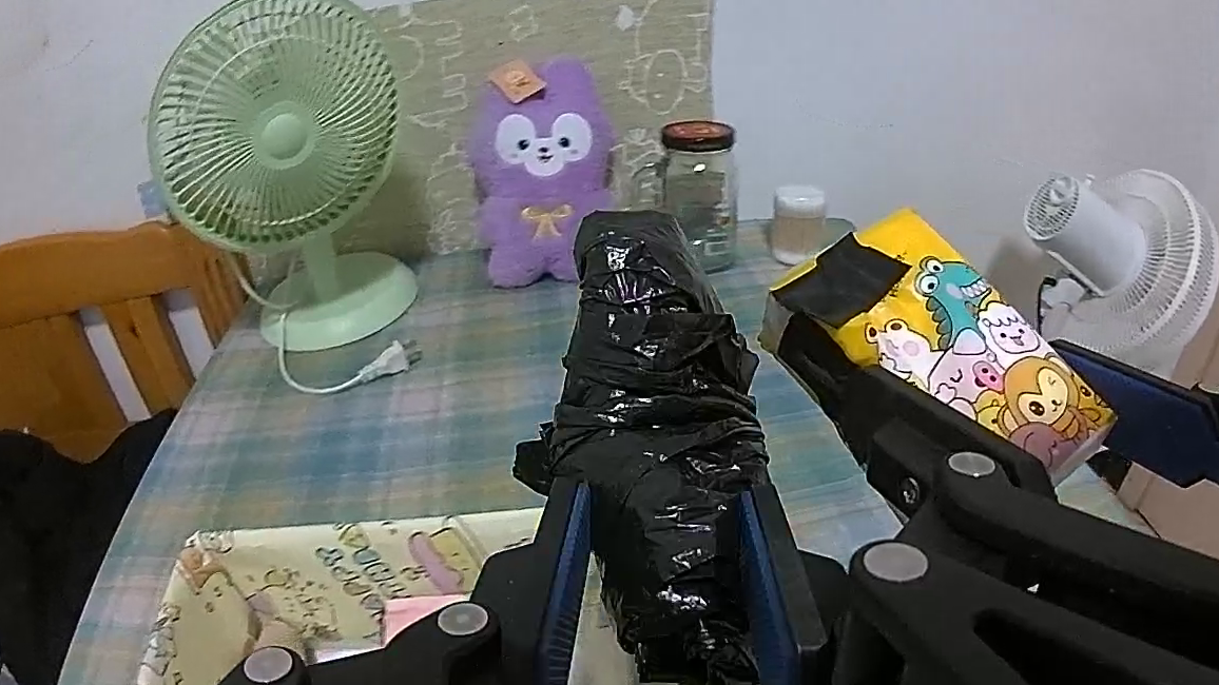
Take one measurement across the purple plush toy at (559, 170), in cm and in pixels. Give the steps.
Real span ≈ 12.8 cm
Edge pixels: (476, 178), (605, 167)
Span in pixels = √((605 − 476)² + (178 − 167)²) = 129 px
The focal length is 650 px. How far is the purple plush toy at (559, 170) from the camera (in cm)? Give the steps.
Depth = focal length × real span / span in pixels = 650 × 12.8 / 129 = 64.5 cm
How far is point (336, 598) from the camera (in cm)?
25.5
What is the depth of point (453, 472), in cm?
41.5
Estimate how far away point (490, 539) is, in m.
0.256
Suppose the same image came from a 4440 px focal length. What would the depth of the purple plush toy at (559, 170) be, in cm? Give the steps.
Depth = focal length × real span / span in pixels = 4440 × 12.8 / 129 = 440.6 cm
